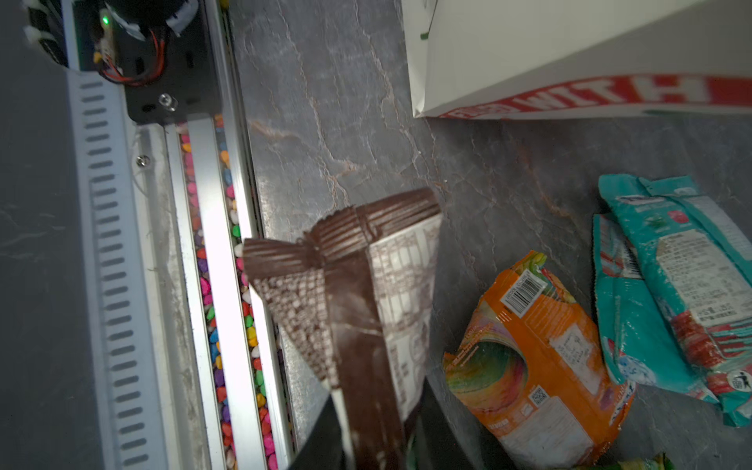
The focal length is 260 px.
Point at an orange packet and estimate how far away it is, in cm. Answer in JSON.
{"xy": [526, 369], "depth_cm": 19.0}
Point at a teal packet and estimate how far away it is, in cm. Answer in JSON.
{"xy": [693, 247], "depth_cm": 18.9}
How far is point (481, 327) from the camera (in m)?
0.200
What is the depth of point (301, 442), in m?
0.207
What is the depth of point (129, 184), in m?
0.219
